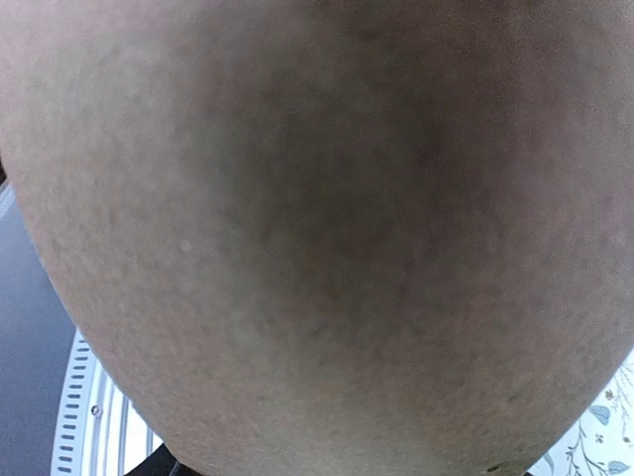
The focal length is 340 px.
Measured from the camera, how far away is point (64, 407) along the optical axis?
243mm

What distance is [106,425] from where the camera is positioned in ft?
0.776

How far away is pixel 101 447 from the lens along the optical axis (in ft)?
0.723

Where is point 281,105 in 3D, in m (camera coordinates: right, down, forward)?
(-0.003, -0.012, 0.030)

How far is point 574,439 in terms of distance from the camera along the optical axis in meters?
0.205

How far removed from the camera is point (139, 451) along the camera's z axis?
223 millimetres

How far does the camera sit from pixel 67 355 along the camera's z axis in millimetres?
285

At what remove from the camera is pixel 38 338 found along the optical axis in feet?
0.973

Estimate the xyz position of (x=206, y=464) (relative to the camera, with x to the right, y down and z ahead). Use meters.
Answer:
(-0.022, 0.045, 0.053)

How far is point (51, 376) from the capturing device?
0.871 ft

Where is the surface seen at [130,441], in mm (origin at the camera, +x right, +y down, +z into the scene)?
(-167, 182, 229)

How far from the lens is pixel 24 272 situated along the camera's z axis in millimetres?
370
